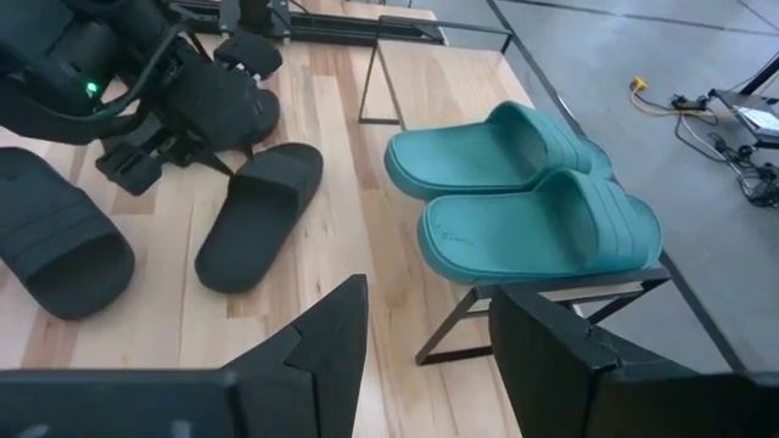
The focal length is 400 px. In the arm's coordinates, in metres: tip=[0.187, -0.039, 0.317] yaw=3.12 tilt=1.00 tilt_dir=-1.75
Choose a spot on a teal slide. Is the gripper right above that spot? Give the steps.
Teal slide: at (569, 229)
Going straight down, the gripper lands: below the image
Error right in the image: about 0.197 m
Error up in the image: about 0.158 m
Image right, in the arm's axes = (cos(yaw), sin(yaw)) = (cos(3.12), sin(3.12)) = (-1.000, 0.022)
Image up, in the arm's axes = (-sin(yaw), cos(yaw)) = (-0.022, -1.000)
Move = error right * image right + error up * image up = 0.197 * (-1.000, 0.022) + 0.158 * (-0.022, -1.000) = (-0.200, -0.154) m
Target = tip + move = (0.187, -0.039) + (-0.200, -0.154) = (-0.013, -0.193) m
Length of the move = sqrt((-0.200)^2 + (-0.154)^2) = 0.252 m
Lined up (within 0.02 m)? 0.252 >= 0.02, so no
